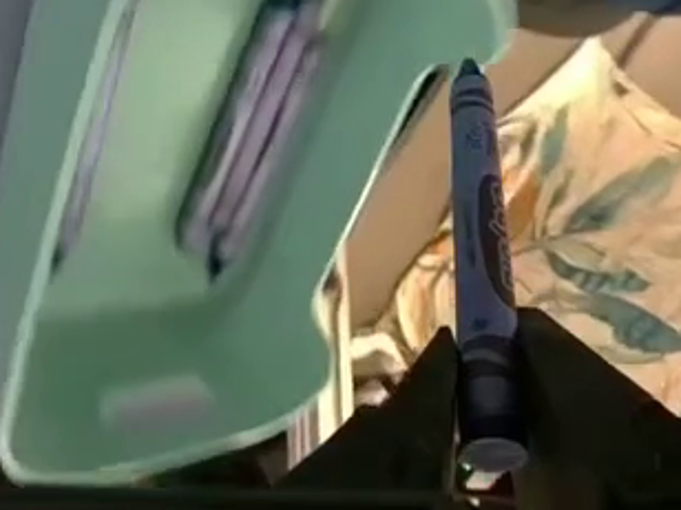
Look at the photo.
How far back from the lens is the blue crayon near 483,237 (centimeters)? 10.3
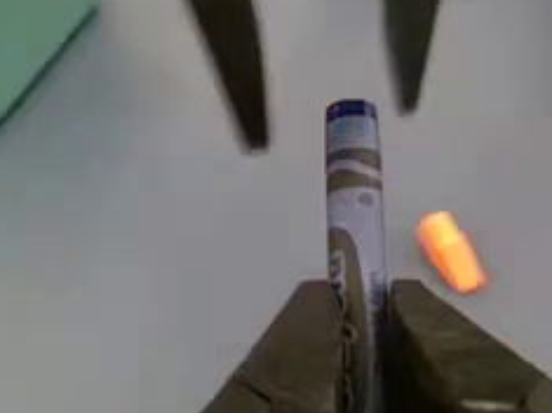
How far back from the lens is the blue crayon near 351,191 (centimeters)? 11.1
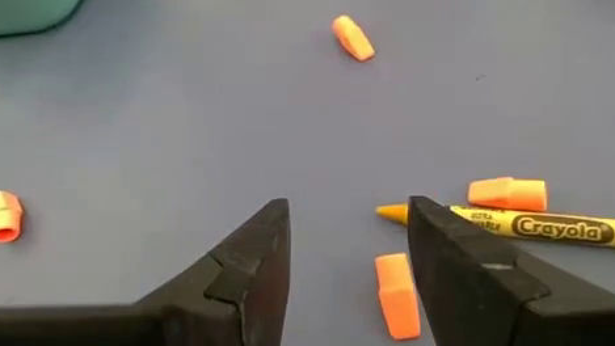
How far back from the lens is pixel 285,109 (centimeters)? 19.6
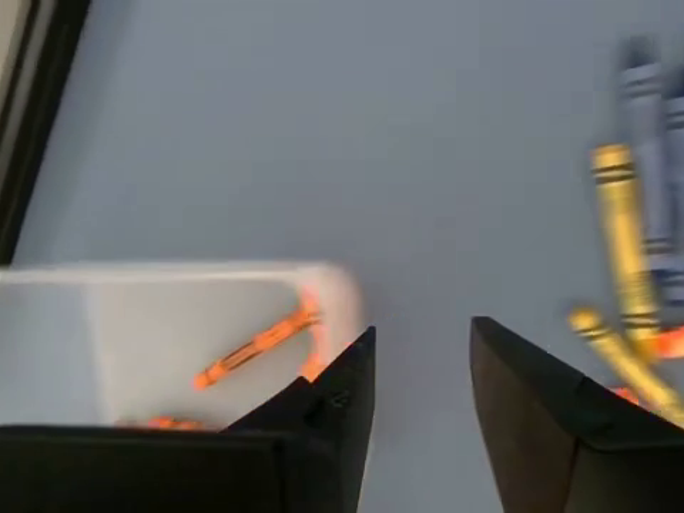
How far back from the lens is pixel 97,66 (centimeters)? 25.1
